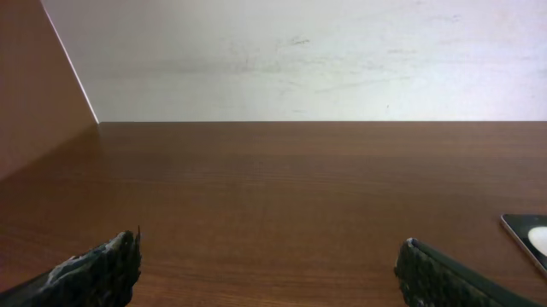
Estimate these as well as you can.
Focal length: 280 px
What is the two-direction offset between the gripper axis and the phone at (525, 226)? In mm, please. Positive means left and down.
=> [-288, 141]
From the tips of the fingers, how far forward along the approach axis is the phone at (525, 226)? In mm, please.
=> 176
